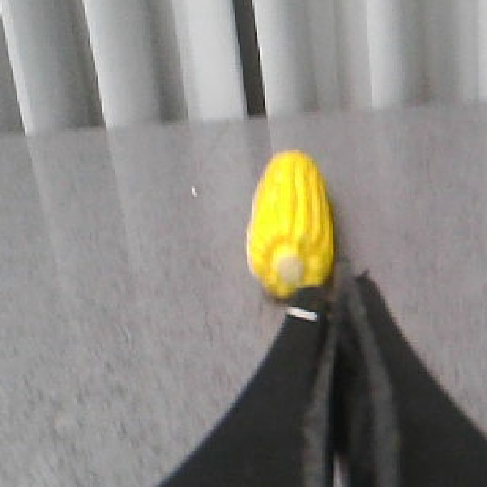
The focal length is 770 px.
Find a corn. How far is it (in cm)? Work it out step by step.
Location: (289, 243)
Edges: (249, 225), (331, 225)
Span in the image = 331 - 249 = 82 px
True span ≈ 4.8 cm
Distance = focal length · true span / span in the image = 770 · 4.8 / 82 = 45.1 cm
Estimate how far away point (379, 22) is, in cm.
75.8
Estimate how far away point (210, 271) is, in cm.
48.4
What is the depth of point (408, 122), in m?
0.76
